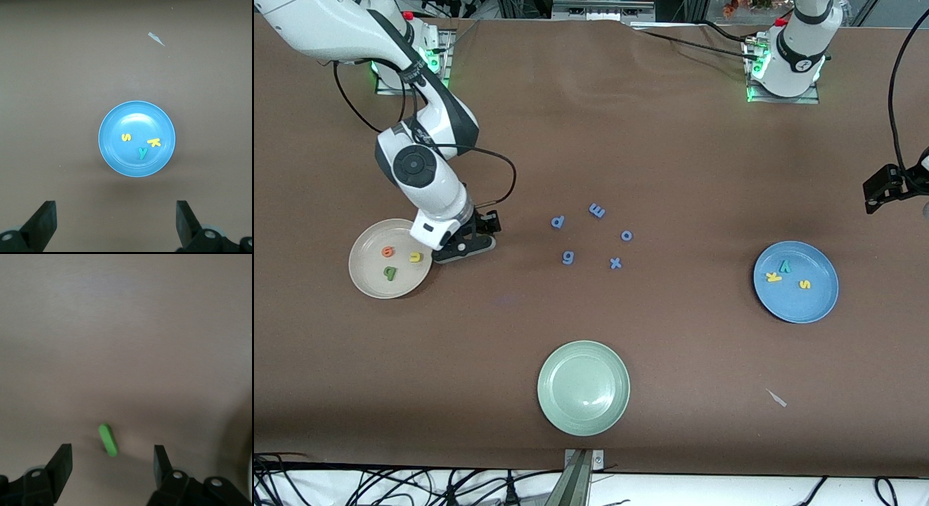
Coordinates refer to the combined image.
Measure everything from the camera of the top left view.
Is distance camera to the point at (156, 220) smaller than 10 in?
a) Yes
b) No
b)
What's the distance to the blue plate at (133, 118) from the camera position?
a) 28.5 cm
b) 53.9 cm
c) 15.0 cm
b)
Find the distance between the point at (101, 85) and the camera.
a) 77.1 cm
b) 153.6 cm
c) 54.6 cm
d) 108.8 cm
c)
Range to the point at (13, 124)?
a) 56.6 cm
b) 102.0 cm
a)
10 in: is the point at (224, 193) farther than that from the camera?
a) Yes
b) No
a)
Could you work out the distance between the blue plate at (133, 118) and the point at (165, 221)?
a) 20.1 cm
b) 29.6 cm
b)
